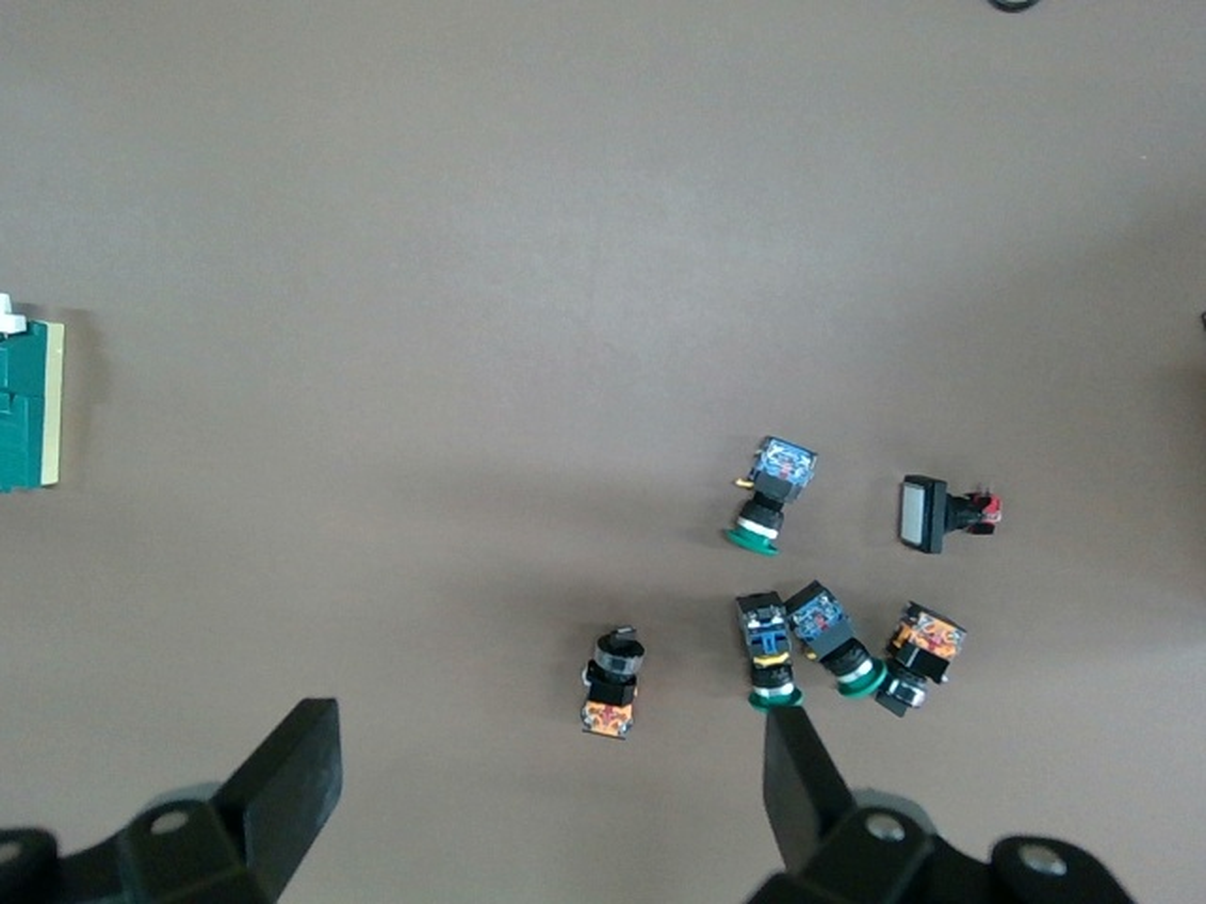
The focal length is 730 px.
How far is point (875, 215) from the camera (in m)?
0.49
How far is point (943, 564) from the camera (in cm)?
52.3
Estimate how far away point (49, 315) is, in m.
0.53
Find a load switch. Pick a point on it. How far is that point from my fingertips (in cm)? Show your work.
Where the fingertips would meet: pixel (559, 720), depth ≈ 16.4 cm
Load switch: pixel (29, 403), depth ≈ 50.7 cm
Forward = object depth - fingertip depth = 50.7 - 16.4 = 34.3 cm
Right of the fingertips ≈ -39.6 cm
Down from the fingertips ≈ -9.6 cm
Total distance = sqrt(forward^2 + right^2 + down^2) = sqrt(34.3^2 + (-39.6)^2 + (-9.6)^2) = 53.3 cm
